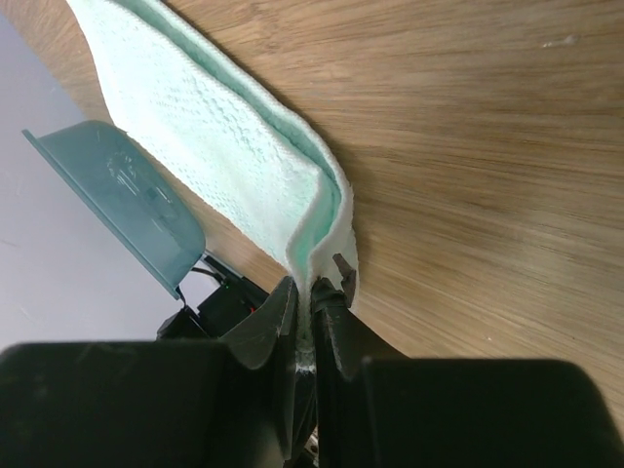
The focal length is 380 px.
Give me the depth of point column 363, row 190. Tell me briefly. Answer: The camera is separated from point column 363, row 190 by 15 centimeters.
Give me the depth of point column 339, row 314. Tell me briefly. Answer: The camera is separated from point column 339, row 314 by 10 centimeters.
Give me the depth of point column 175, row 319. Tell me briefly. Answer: The camera is separated from point column 175, row 319 by 50 centimeters.
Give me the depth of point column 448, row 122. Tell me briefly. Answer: The camera is separated from point column 448, row 122 by 10 centimeters.
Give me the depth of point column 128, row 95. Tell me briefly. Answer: The camera is separated from point column 128, row 95 by 22 centimeters.
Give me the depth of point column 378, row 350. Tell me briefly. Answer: The camera is separated from point column 378, row 350 by 8 centimeters.
